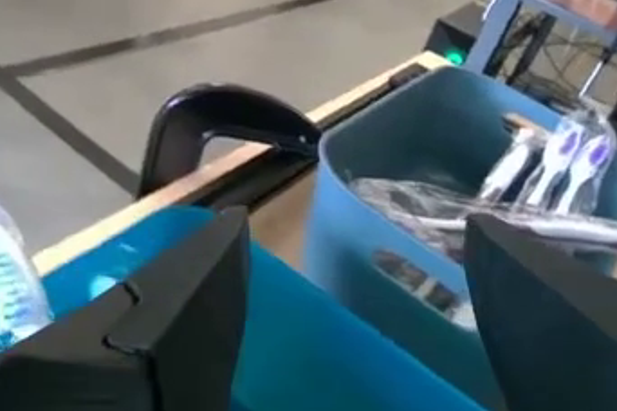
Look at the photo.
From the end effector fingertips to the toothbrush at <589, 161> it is 11 in.
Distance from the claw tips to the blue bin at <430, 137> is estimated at 11 in.
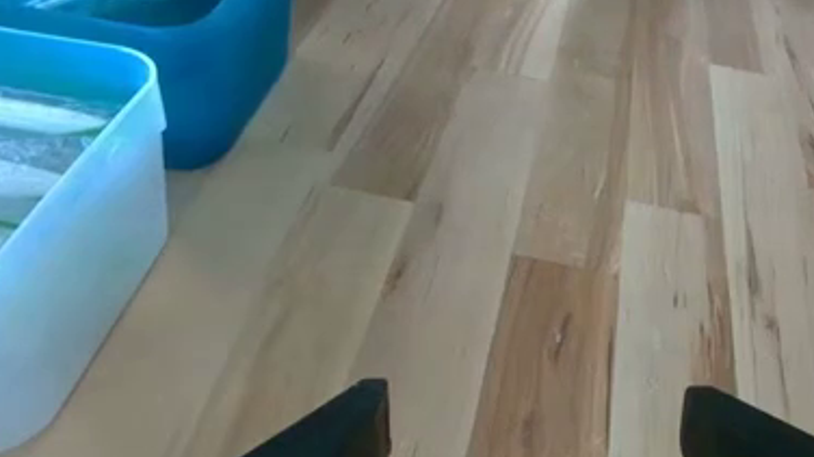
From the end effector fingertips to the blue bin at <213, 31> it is 8 in.
